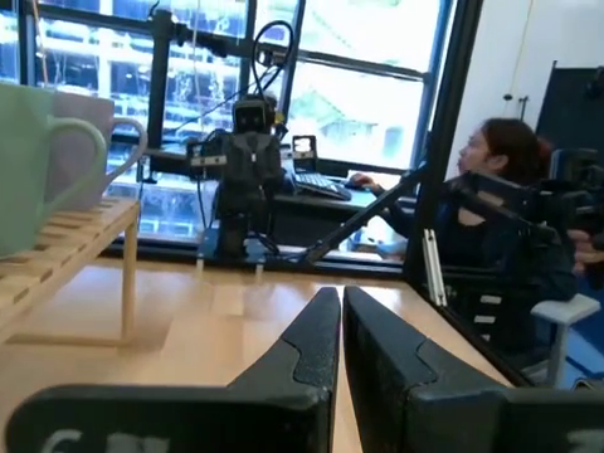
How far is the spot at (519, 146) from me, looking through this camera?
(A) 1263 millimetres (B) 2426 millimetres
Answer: A
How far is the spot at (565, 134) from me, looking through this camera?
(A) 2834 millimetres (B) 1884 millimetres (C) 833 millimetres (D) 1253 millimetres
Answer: A
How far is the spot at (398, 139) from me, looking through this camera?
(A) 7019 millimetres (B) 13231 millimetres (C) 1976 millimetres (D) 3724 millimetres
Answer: D
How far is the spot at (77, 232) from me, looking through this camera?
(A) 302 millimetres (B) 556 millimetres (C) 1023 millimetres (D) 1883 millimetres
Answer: A
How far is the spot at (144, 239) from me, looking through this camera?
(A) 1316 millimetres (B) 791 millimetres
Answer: B
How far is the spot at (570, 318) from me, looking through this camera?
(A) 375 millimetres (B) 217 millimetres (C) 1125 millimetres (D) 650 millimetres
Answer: C
